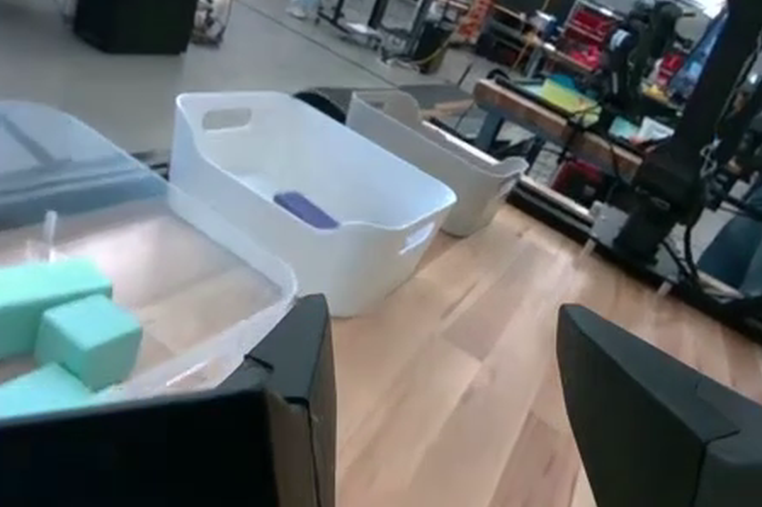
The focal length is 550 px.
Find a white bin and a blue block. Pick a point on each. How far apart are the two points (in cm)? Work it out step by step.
White bin: at (463, 172), depth ≈ 55.6 cm
Blue block: at (48, 390), depth ≈ 22.4 cm
Offset across the image ≈ 22.3 cm
Depth offset = 55.6 - 22.4 = 33.2 cm
Straight-line distance = √(offset across the image² + depth offset²) = √(22.3² + 33.2²) = 40.0 cm
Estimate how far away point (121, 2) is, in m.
2.89
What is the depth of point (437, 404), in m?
0.35
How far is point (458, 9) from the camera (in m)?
4.07
